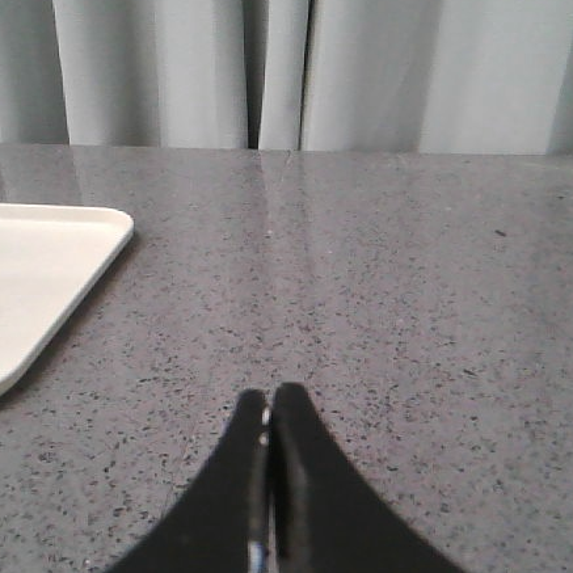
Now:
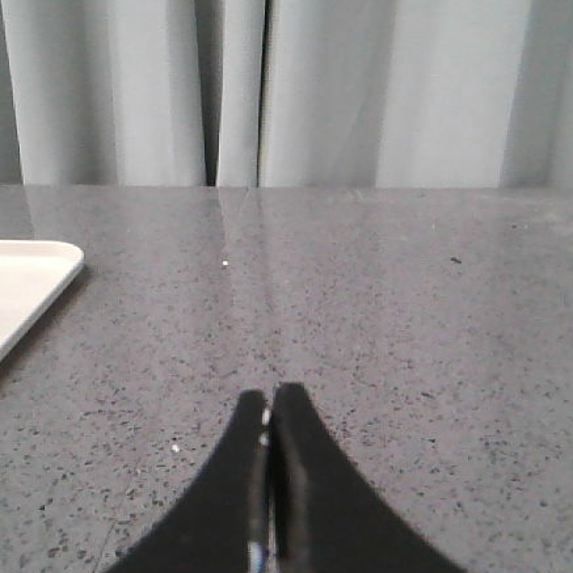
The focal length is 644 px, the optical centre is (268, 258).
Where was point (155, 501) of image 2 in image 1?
hidden
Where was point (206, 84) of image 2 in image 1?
[250, 46]
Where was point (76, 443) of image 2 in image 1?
[134, 409]
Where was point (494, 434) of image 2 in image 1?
[535, 413]
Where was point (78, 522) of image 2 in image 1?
[139, 484]
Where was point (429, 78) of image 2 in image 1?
[479, 40]
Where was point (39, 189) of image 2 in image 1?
[86, 150]
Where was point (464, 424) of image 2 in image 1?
[505, 402]
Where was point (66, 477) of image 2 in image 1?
[126, 442]
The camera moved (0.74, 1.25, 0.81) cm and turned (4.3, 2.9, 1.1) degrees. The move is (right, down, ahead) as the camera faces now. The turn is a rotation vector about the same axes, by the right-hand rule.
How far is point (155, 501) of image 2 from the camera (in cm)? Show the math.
In image 1: hidden, so can't triangulate
Estimated depth ≈ 23.9 cm
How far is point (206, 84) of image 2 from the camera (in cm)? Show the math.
In image 1: (250, 46)
Lens distortion: small
Without the rotation = (250, 46) rotated by (-4.3, -2.9, -1.1) degrees = (214, 99)
Parallax in y = 99 - 84 = 15 px
Pixels from centre = 99 - 258 = -159 px
Depth = (focal length · move down - pixels from centre · move ahead) / parallax = (644 · 1.25 - (-159) · 0.81) / 15 = (805 - (-128.79)) / 15 = 933.79 / 15 = 62.3 cm
